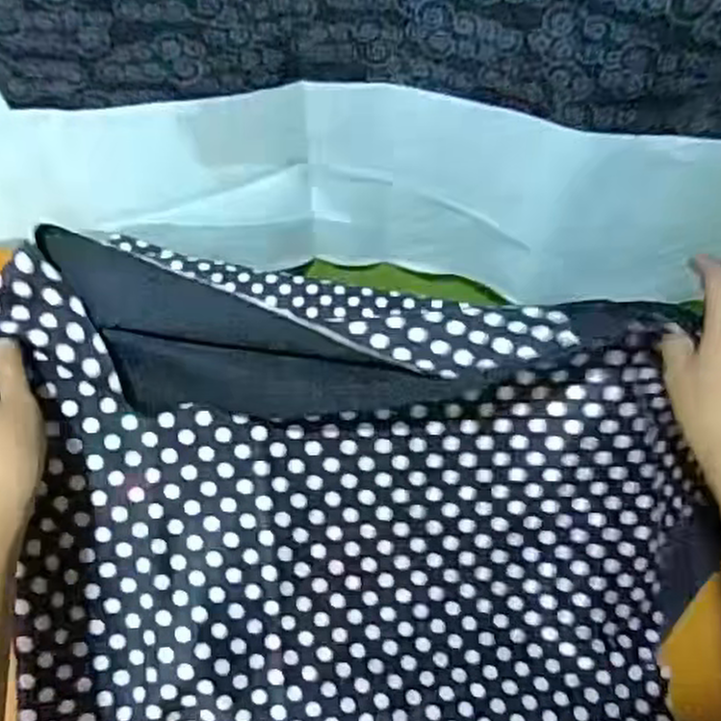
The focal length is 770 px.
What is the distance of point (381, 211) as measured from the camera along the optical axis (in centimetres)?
74.1

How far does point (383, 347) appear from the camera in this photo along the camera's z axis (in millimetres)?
499

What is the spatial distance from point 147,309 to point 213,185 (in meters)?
0.24

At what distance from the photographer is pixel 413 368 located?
487 mm

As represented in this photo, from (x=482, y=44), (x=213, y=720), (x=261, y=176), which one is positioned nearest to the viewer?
(x=213, y=720)

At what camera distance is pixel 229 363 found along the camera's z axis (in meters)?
0.51

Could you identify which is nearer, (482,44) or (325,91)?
(482,44)

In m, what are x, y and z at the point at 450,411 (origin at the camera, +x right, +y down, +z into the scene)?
(0.061, 0.040, 0.540)

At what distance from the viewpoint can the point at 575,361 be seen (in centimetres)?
53.9

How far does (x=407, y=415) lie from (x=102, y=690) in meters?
0.28

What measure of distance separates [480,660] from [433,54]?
16.81 inches

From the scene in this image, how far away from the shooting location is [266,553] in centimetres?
50.9

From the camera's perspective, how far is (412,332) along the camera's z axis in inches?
19.77

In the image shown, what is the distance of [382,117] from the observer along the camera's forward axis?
0.65 m

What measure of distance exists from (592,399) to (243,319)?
0.799ft

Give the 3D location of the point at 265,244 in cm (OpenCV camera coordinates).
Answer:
(-9.4, -10.4, 76.8)

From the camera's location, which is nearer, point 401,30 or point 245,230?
point 401,30

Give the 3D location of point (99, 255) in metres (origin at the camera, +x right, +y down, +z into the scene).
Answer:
(-0.159, -0.059, 0.475)

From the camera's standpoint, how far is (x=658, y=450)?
1.903ft

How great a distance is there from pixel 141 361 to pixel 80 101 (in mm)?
223

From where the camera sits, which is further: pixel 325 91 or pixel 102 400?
pixel 325 91

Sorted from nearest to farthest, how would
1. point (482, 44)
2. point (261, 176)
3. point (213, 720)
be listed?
1. point (213, 720)
2. point (482, 44)
3. point (261, 176)

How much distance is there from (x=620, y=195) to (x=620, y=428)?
0.692ft
